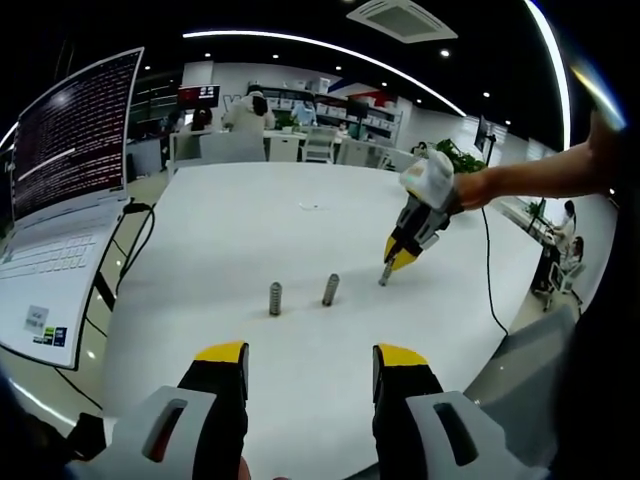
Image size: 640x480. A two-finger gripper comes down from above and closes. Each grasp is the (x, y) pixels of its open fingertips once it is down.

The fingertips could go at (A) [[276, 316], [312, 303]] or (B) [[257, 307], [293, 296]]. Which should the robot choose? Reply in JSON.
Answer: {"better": "B", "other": "misses"}

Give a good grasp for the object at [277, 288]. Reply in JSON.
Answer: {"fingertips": [[262, 300], [289, 301]]}

